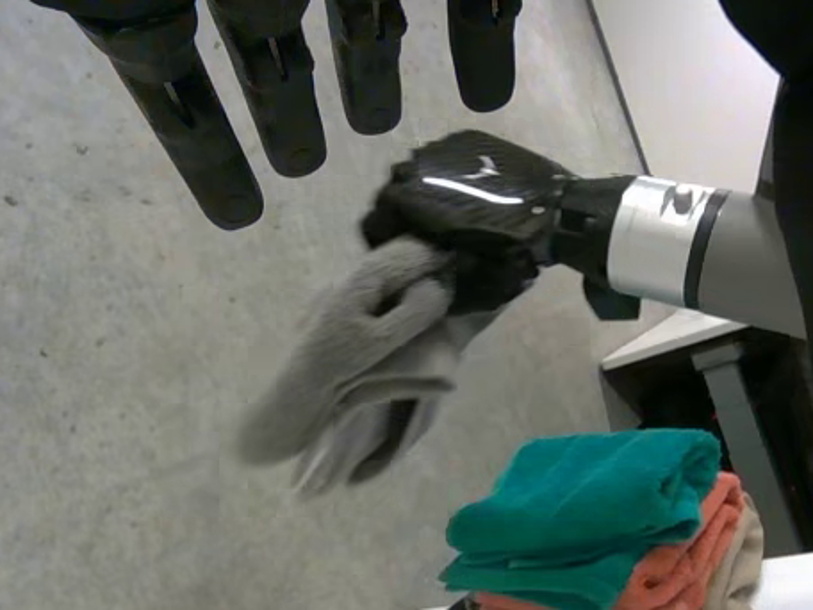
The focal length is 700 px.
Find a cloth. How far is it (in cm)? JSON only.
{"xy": [578, 509], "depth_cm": 55.3}
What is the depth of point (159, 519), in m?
0.70
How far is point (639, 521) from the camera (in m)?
0.53
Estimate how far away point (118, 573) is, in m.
0.66
